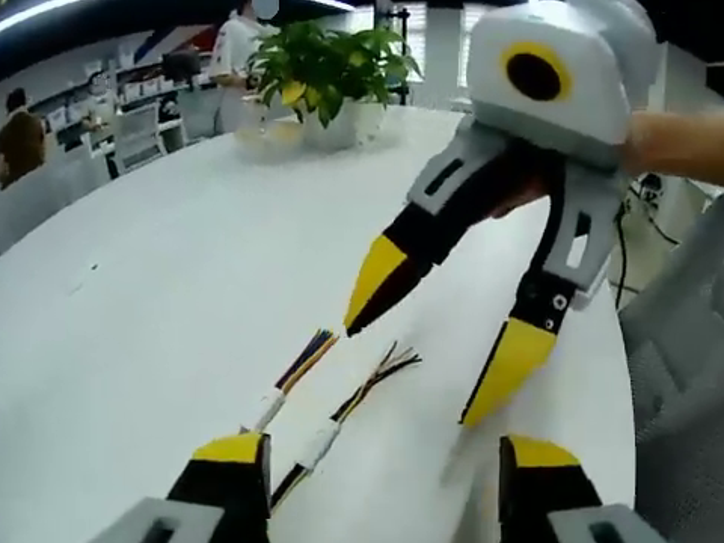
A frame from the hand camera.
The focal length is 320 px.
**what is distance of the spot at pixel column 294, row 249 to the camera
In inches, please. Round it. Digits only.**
13

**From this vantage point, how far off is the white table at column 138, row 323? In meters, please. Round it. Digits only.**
0.24

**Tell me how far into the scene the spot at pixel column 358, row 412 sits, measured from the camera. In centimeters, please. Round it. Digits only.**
18

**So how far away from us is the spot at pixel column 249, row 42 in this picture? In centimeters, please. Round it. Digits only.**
122

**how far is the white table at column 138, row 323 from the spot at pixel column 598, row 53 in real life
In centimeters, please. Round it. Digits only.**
36

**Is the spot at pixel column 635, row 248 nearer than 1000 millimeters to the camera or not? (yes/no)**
no

